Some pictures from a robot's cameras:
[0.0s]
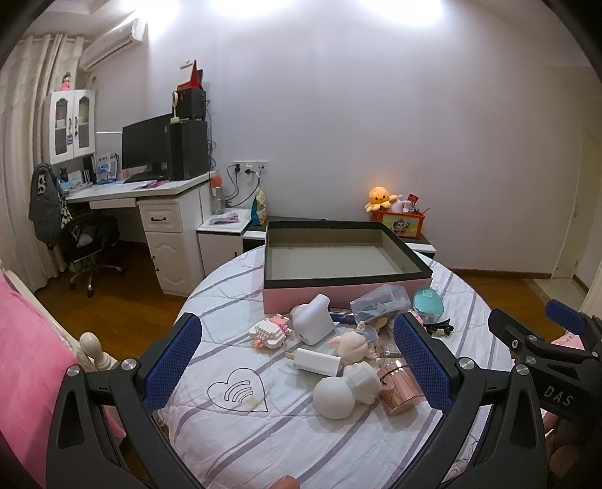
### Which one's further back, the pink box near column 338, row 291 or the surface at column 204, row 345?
The pink box near column 338, row 291 is further away.

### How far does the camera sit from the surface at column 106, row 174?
Around 155.8 cm.

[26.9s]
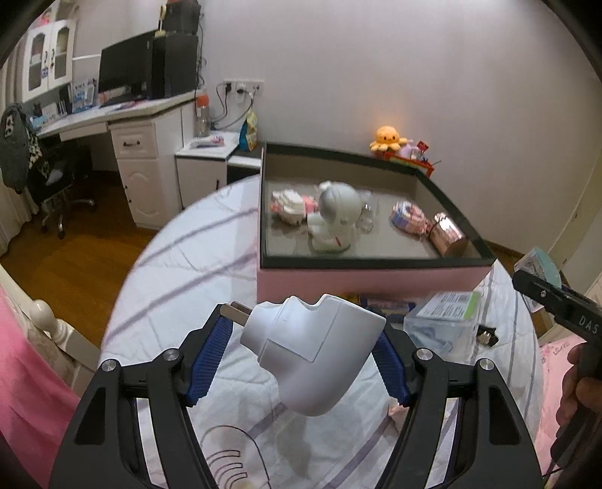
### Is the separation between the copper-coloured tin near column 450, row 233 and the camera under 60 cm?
yep

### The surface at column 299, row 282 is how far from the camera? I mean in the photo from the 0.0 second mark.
Its depth is about 32.5 cm.

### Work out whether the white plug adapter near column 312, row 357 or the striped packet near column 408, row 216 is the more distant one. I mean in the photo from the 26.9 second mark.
It's the striped packet.

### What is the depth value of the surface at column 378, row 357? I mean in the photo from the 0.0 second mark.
Roughly 25.1 cm from the viewpoint.

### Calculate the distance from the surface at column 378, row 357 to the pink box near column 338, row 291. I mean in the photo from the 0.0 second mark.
My estimate is 11.6 cm.

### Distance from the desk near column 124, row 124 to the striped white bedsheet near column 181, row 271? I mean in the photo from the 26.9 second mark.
It comes to 105.6 cm.

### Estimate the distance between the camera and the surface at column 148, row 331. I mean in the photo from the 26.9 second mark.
Depth: 15.3 cm.

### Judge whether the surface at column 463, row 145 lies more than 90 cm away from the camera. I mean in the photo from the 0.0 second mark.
yep

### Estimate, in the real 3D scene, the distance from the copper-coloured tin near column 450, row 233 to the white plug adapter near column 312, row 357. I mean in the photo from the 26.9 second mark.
roughly 27.5 cm

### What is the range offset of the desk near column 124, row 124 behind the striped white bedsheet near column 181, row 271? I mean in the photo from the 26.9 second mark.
I'd say 54.2 cm.

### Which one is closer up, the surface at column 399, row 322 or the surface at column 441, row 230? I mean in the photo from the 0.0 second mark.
Closer: the surface at column 399, row 322

